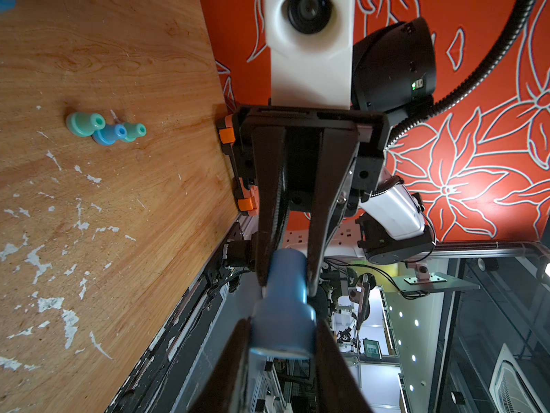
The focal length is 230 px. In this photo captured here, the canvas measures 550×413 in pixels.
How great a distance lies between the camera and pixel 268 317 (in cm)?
9.2

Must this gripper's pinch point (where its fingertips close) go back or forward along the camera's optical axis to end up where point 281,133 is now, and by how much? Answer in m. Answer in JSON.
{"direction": "forward", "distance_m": 0.039}

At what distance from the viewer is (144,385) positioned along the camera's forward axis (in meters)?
0.349

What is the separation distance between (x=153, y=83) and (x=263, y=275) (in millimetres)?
423

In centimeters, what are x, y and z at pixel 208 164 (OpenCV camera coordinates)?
(-15.7, -9.5, 55.3)

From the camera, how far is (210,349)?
51.1cm

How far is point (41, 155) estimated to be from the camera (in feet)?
0.806

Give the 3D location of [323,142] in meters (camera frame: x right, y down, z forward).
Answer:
(0.028, -0.035, 0.133)

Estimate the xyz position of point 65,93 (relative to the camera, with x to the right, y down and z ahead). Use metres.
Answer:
(-0.241, -0.123, 0.270)

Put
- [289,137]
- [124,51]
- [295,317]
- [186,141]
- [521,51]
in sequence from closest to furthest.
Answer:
[295,317] → [289,137] → [124,51] → [186,141] → [521,51]

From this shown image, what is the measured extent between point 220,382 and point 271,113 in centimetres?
12.6

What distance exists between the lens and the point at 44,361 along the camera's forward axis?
239 mm

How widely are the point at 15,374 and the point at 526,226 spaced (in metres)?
1.070

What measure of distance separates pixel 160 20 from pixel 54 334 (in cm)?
48.3

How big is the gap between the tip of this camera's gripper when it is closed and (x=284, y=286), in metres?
0.017

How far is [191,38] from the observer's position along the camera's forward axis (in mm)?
523

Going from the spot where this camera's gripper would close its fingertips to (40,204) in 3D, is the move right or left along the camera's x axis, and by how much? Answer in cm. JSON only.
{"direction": "left", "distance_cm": 24.2}

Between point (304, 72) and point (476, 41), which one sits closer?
point (304, 72)

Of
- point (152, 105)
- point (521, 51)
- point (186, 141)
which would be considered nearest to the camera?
point (152, 105)

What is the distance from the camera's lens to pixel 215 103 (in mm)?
606

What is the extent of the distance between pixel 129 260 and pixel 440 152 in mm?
770

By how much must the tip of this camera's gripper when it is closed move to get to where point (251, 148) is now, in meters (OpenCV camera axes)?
(-0.017, -0.082, 0.048)

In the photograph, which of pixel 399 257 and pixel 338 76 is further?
pixel 399 257

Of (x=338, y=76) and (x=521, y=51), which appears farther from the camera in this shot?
(x=521, y=51)

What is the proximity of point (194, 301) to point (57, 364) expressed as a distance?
9.26 inches

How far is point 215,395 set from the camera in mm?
62

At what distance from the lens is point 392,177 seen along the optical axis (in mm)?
372
